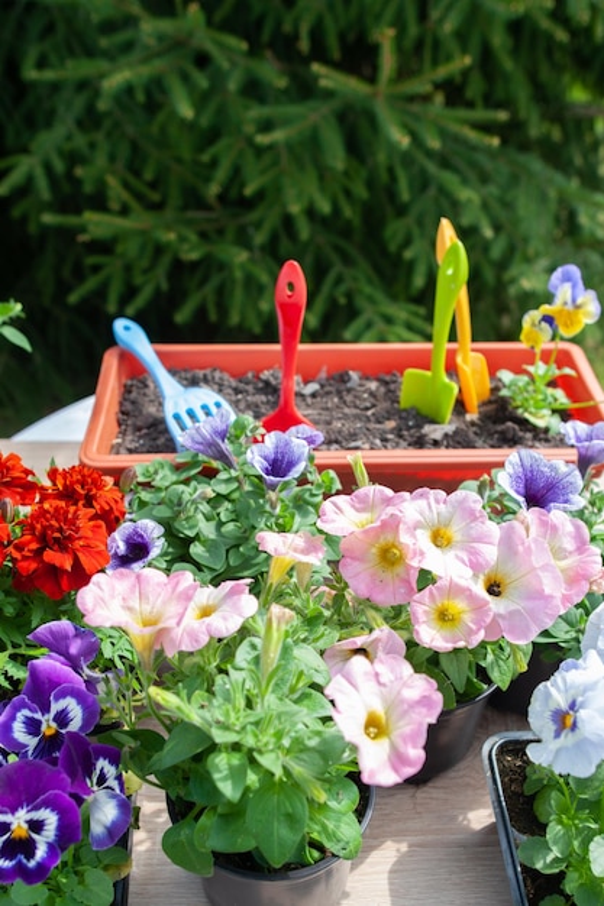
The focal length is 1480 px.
approx. length of the cluster of pink blossoms near (165, 608): 103 millimetres
which nearer the red hand trowel near (288, 345) or the cluster of pink blossoms near (165, 608): the cluster of pink blossoms
the green hand shovel near (436, 379) vs the black plastic pot near (283, 882) nearer: the black plastic pot
